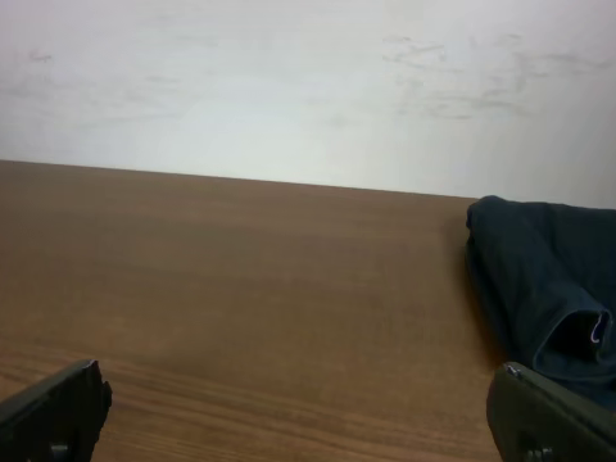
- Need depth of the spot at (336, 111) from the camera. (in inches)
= 22.9
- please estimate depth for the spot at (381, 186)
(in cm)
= 62.6
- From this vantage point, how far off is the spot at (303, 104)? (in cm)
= 58.5
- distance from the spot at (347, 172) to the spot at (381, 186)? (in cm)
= 5.6
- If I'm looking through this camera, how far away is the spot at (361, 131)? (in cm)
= 59.1
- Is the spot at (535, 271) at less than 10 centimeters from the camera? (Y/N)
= N
